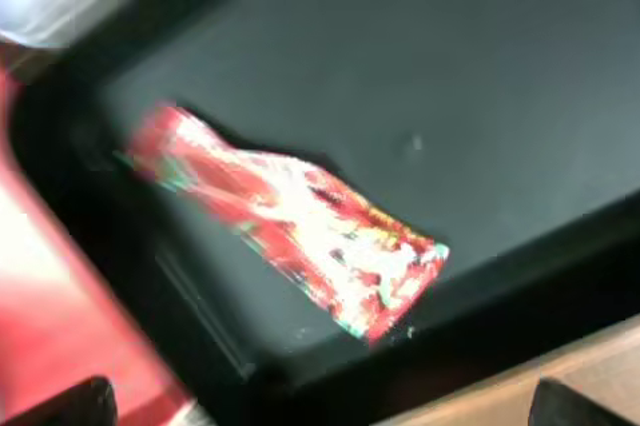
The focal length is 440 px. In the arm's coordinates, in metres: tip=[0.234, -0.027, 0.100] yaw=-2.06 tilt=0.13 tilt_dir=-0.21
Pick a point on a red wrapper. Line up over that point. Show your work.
Red wrapper: pixel (298, 229)
Spot straight below the gripper: (331, 249)
Error right in the picture ~ -0.015 m
Error up in the picture ~ 0.009 m
Picture right, in the arm's axes = (cos(yaw), sin(yaw)) = (cos(-2.06), sin(-2.06)) = (-0.470, -0.883)
Picture up, in the arm's axes = (-sin(yaw), cos(yaw)) = (0.883, -0.470)
Move = error right * picture right + error up * picture up = -0.015 * (-0.470, -0.883) + 0.009 * (0.883, -0.470) = (0.015, 0.009) m
Goal = tip + move = (0.234, -0.027) + (0.015, 0.009) = (0.249, -0.018) m
Length of the move = sqrt(0.015**2 + 0.009**2) = 0.017 m
Lined up before the move (within 0.02 m)? 0.017 < 0.02, so yes
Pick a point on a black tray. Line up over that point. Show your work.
Black tray: pixel (527, 120)
Spot straight below the gripper: (331, 249)
Error right in the picture ~ 0.078 m
Error up in the picture ~ 0.055 m
Picture right, in the arm's axes = (cos(yaw), sin(yaw)) = (cos(-2.06), sin(-2.06)) = (-0.470, -0.883)
Picture up, in the arm's axes = (-sin(yaw), cos(yaw)) = (0.883, -0.470)
Move = error right * picture right + error up * picture up = 0.078 * (-0.470, -0.883) + 0.055 * (0.883, -0.470) = (0.012, -0.095) m
Goal = tip + move = (0.234, -0.027) + (0.012, -0.095) = (0.246, -0.122) m
Length of the move = sqrt(0.012**2 + (-0.095)**2) = 0.096 m
Lined up before the move (within 0.02 m)? 0.096 >= 0.02, so no
